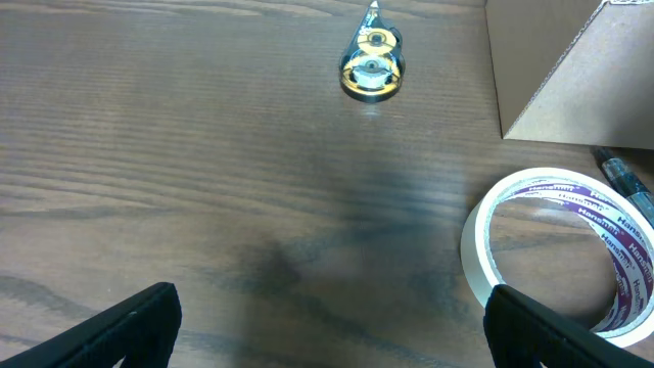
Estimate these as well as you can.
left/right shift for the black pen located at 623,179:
17.5 cm to the right
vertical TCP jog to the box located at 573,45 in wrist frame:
6.3 cm up
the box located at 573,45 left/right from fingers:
11.1 cm to the right
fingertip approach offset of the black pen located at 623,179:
10.6 cm
